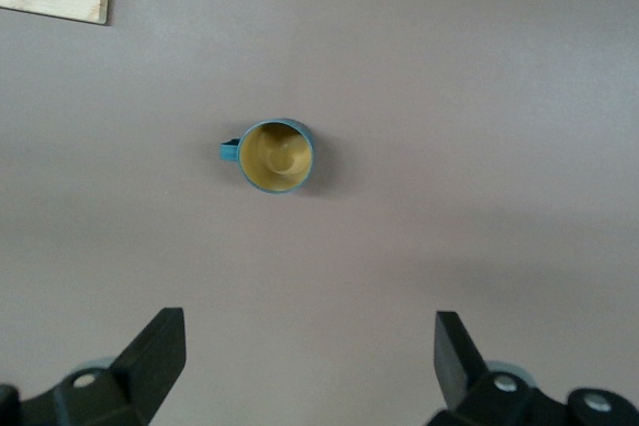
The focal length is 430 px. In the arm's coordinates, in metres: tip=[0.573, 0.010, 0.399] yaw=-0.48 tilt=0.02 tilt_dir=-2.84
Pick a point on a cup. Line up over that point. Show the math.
Cup: at (275, 154)
Where the gripper would land: (335, 169)
Offset right in the picture ≈ -0.078 m
Offset up in the picture ≈ 0.022 m
Picture right, in the arm's axes = (cos(yaw), sin(yaw)) = (cos(-0.48), sin(-0.48)) = (0.887, -0.462)
Picture up, in the arm's axes = (-sin(yaw), cos(yaw)) = (0.462, 0.887)
Move = offset right · picture right + offset up · picture up = -0.078 · (0.887, -0.462) + 0.022 · (0.462, 0.887) = (-0.059, 0.056) m
Target = tip + move = (0.573, 0.010) + (-0.059, 0.056) = (0.514, 0.066) m
Distance to move = √((-0.059)² + 0.056²) = 0.081 m
Lined up before moving (within 0.02 m)? 0.081 ≥ 0.02, so no
